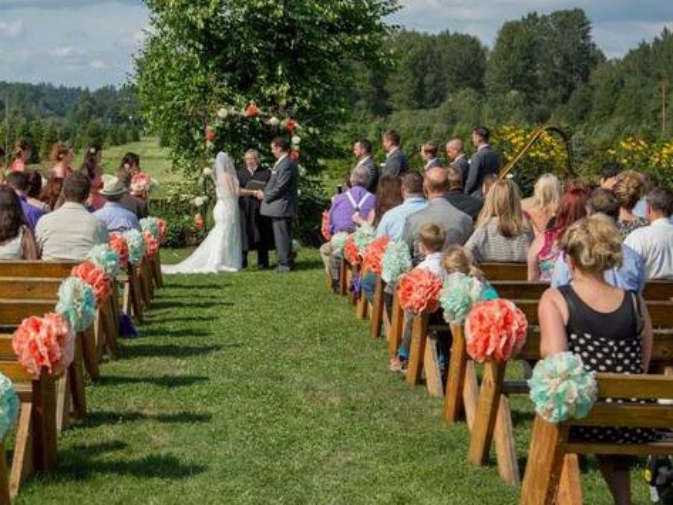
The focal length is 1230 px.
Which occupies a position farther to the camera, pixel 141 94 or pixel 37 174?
pixel 141 94

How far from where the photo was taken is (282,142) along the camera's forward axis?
62.5 ft

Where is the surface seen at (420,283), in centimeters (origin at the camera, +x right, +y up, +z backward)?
(64, -24, -954)

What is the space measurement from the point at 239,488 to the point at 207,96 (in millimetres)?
20157

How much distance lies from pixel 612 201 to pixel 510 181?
1212 mm

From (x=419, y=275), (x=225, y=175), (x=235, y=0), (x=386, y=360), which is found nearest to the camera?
(x=419, y=275)

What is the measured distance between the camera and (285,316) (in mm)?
14119

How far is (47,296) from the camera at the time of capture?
9.67m

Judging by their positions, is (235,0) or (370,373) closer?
(370,373)

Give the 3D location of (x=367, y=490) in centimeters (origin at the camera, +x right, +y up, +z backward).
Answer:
(18, -139, -730)

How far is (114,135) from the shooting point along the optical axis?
66341 millimetres

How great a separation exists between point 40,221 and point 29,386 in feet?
14.3

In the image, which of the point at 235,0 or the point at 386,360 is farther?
the point at 235,0

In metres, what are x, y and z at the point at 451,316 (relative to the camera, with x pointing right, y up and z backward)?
(0.77, -0.42, -8.32)

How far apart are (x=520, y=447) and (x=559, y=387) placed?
2670 mm

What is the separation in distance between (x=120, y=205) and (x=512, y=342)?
8913mm

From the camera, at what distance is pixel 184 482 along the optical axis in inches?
290

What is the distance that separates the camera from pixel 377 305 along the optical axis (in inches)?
489

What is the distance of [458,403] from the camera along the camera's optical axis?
902cm

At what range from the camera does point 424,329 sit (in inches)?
393

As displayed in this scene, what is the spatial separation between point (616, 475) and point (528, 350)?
1652 mm

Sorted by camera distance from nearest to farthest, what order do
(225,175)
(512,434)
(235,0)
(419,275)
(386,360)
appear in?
(512,434) → (419,275) → (386,360) → (225,175) → (235,0)

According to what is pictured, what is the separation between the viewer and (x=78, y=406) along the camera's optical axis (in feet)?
29.5
